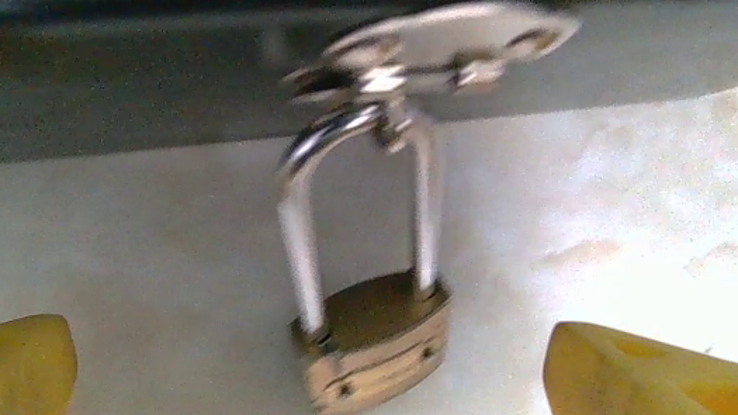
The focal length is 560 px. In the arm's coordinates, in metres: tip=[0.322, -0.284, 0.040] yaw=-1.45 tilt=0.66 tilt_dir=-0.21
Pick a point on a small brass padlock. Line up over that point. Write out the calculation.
Small brass padlock: at (369, 341)
Where the gripper would land: (307, 344)
Gap right in the image: about 0.010 m
Gap up in the image: about 0.001 m
Image right, in the arm's axes = (cos(yaw), sin(yaw)) = (cos(-1.45), sin(-1.45)) = (0.121, -0.993)
Image up, in the arm's axes = (-sin(yaw), cos(yaw)) = (0.993, 0.121)
Move = gap right * image right + gap up * image up = 0.010 * (0.121, -0.993) + 0.001 * (0.993, 0.121) = (0.002, -0.010) m
Goal = tip + move = (0.322, -0.284) + (0.002, -0.010) = (0.324, -0.294) m
Length of the move = sqrt(0.002^2 + (-0.010)^2) = 0.010 m
Already lined up (within 0.02 m)? 0.010 < 0.02, so yes
